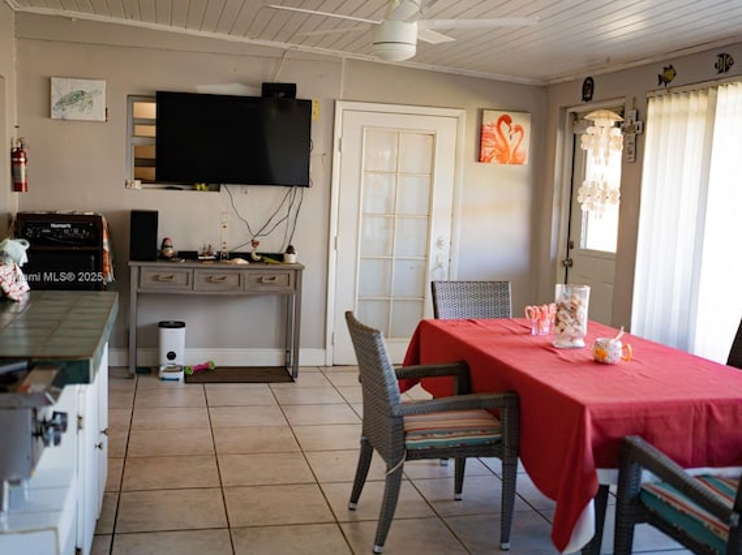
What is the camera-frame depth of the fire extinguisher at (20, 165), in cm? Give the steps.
Edge pixels: (18, 137), (19, 193)
Physical size parallel to the image plane ≈ 37.7 cm
Apparent size = √((19 − 18)² + (193 − 137)²) = 56 px
Focal length ≈ 770 px
Distance from the camera = focal length × physical size / apparent size = 770 × 37.7 / 56 = 518.4 cm
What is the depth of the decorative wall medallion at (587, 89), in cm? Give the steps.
Edge pixels: (588, 76), (587, 102)
Physical size parallel to the image plane ≈ 19.1 cm
Apparent size = √((588 − 587)² + (102 − 76)²) = 26 px
Distance from the camera = focal length × physical size / apparent size = 770 × 19.1 / 26 = 565.7 cm
